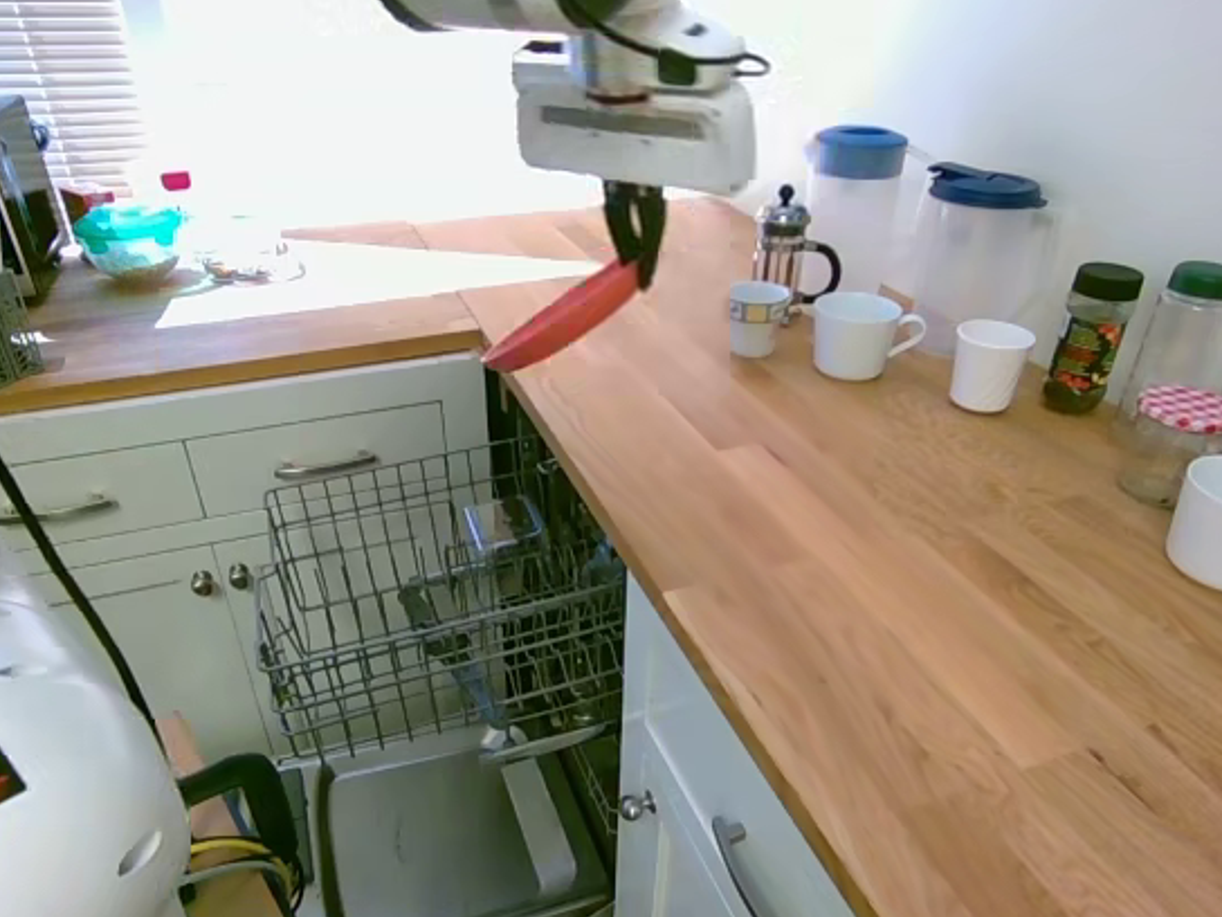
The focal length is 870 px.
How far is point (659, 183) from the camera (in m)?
0.662
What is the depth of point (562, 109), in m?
0.669
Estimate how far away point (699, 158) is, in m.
0.631
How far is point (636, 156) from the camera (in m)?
0.657
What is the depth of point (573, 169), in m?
0.695
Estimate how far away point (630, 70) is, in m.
0.595
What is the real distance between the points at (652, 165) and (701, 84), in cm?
8.1
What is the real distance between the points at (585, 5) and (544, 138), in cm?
19.1
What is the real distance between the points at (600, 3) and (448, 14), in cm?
10.5
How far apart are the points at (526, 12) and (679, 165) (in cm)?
16.9
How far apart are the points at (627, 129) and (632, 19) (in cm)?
8.4
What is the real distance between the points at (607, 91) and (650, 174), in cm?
6.7
